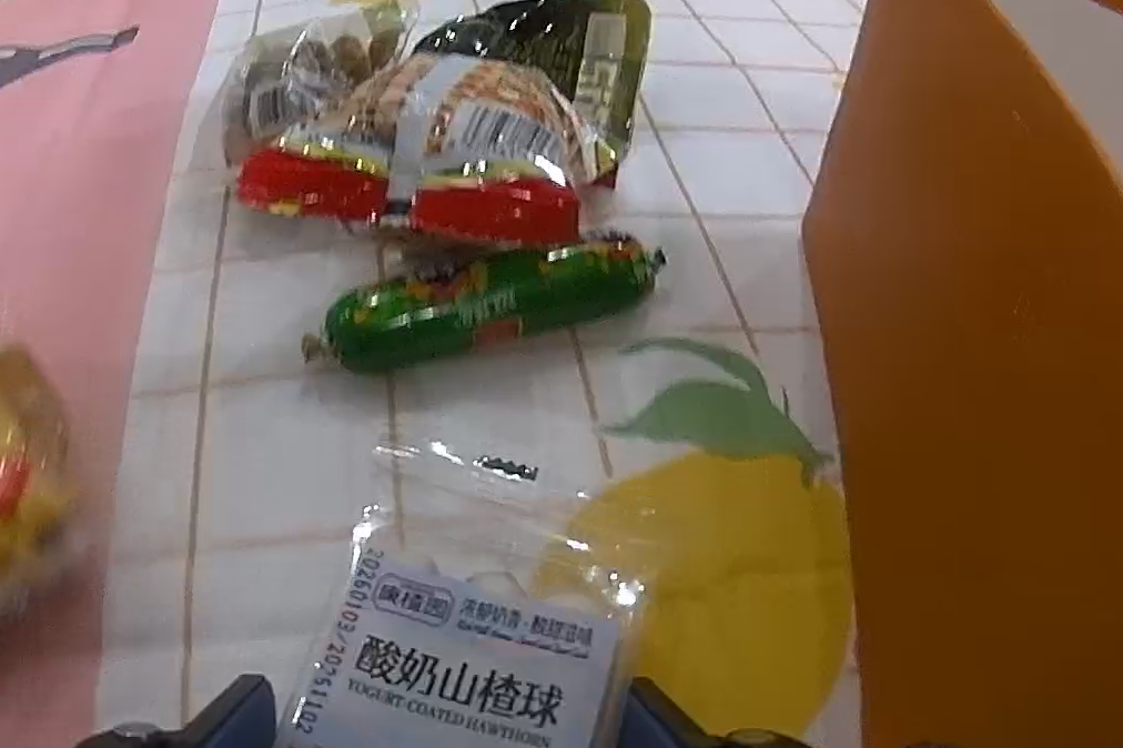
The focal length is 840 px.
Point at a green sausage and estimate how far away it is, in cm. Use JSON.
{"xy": [486, 305], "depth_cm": 19.7}
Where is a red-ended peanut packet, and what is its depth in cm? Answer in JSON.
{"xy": [432, 147], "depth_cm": 18.2}
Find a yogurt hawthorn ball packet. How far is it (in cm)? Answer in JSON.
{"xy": [459, 696], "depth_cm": 13.1}
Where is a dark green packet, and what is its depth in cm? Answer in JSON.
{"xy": [570, 34], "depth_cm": 25.5}
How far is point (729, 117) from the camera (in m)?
0.269
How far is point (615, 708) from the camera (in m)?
0.130
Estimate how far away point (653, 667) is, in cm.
16.8
